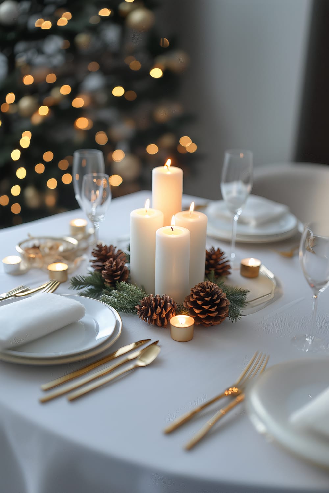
What's the end-to-end length of the stemmed glass at column 236, row 186?
Around 236 millimeters long.

Tell me how long the white pillar candle at column 144, row 246 is, end to end.
It comes to about 165 millimeters.

How far is the gold knife at column 93, row 375 from where the picture was taken?
Depth: 1000 millimeters.

Measure the width of the stemmed glass at column 236, row 186 from the image.
Just about 63 millimeters.

Say the depth of the gold spoon at column 105, row 379.
996 millimeters from the camera.

